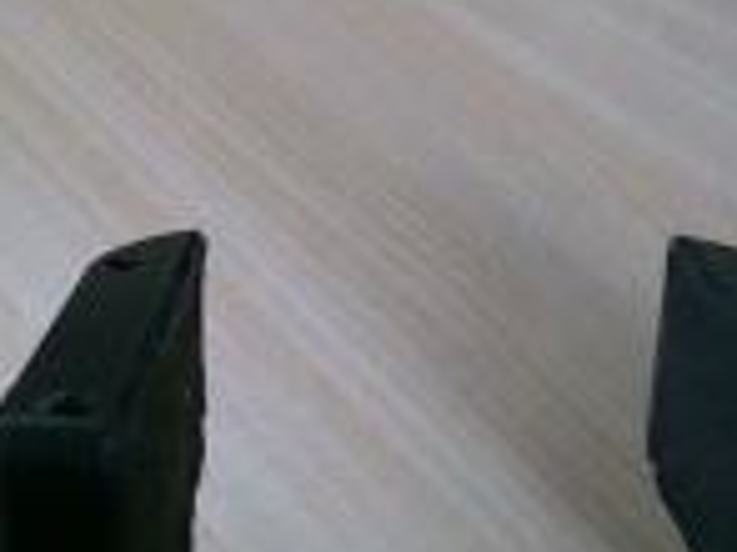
Give the depth of pixel (709, 87) relative to the camera. Answer: Approximately 15.3 cm.
Work out how far pixel (413, 439) is from pixel (624, 198). Answer: It's about 4.5 cm.
Depth estimate for pixel (624, 198), please. Answer: Its depth is about 15.3 cm.
Pixel (569, 464) closer than 33 cm to the lens? (Y/N) Answer: Y
Of pixel (413, 439) and pixel (102, 32), is the latter farther from the camera? (Y/N) Answer: Y
Is the camera more than 39 cm away from pixel (248, 67)? (Y/N) Answer: N
